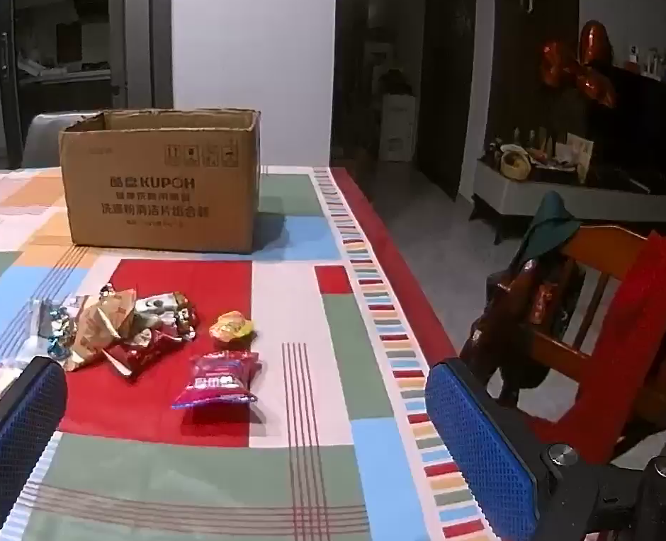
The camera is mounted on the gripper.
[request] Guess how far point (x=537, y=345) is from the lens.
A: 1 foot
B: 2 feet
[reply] B: 2 feet
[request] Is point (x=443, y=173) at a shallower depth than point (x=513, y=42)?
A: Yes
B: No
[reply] B: No
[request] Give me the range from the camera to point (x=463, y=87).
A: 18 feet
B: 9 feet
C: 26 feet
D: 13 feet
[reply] B: 9 feet
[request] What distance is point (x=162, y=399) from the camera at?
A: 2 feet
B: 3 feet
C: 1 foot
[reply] C: 1 foot
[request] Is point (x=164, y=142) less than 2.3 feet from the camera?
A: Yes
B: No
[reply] A: Yes
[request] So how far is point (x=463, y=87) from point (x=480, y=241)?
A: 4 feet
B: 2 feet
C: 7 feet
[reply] A: 4 feet
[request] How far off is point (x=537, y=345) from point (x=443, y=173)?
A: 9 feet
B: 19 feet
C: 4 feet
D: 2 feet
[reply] A: 9 feet
